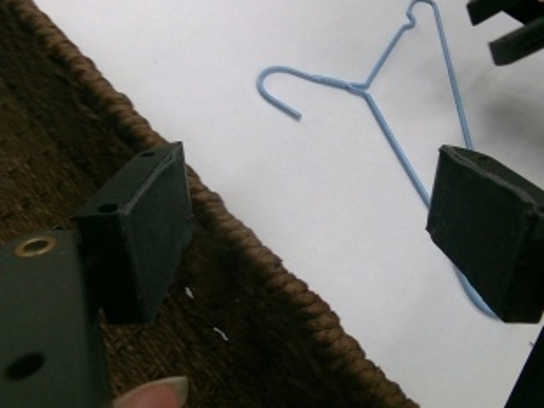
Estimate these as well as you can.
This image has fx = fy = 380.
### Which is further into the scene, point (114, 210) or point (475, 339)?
point (475, 339)

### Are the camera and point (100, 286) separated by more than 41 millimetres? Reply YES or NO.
YES

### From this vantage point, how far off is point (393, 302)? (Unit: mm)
239

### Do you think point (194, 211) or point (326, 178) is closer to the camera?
point (194, 211)

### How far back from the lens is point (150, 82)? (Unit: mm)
298

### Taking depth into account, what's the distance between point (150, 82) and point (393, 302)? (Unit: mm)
241

